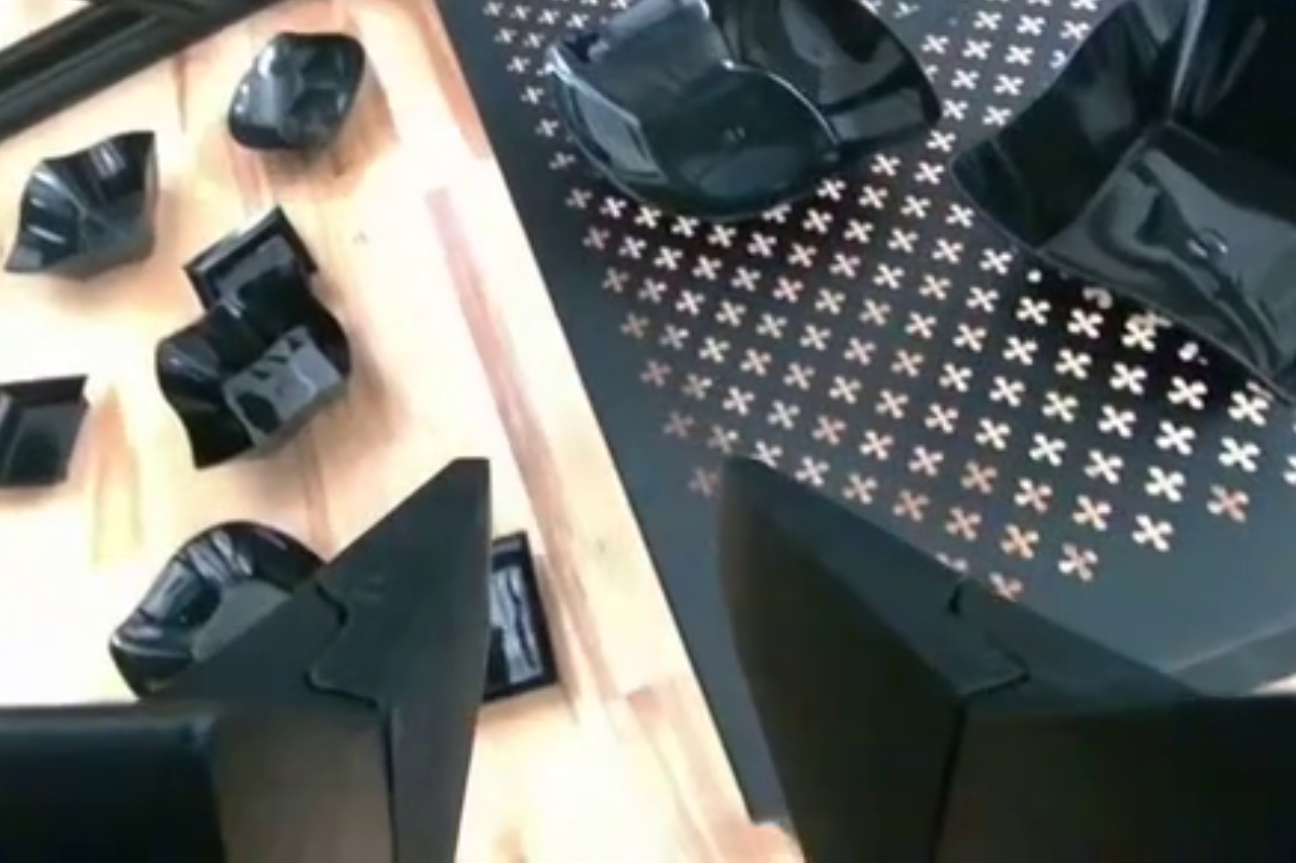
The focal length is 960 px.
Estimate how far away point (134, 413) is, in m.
0.500
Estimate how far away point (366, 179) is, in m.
0.535
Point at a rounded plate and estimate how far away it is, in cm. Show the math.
Pixel: (736, 78)
Endpoints: (592, 161), (876, 19)
Size in the image = sqrt((876 - 592)**2 + (161 - 19)**2) = 318 px
Physical size ~ 8.4 cm
Depth = focal length * physical size / size in the image = 960 * 8.4 / 318 = 25.4 cm
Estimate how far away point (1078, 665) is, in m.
0.061
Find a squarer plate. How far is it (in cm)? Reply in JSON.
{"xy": [1199, 194], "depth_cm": 22.4}
